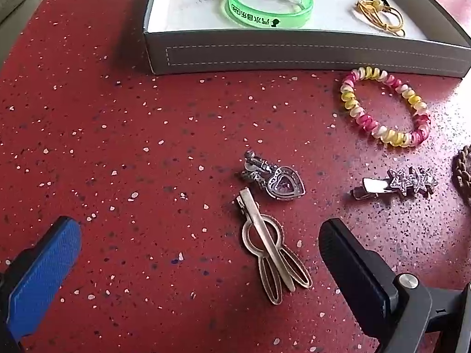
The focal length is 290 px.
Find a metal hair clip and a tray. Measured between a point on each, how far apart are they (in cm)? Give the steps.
Metal hair clip: pixel (284, 185), depth ≈ 13.6 cm
Tray: pixel (189, 33), depth ≈ 16.2 cm
Offset in the image plane ≈ 9.8 cm
Depth offset = 16.2 − 13.6 = 2.6 cm
Distance = √(offset in the image plane² + depth offset²) = √(9.8² + 2.6²) = 10.1 cm
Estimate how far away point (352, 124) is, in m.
0.159
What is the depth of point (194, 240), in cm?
12.8
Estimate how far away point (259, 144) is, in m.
0.156
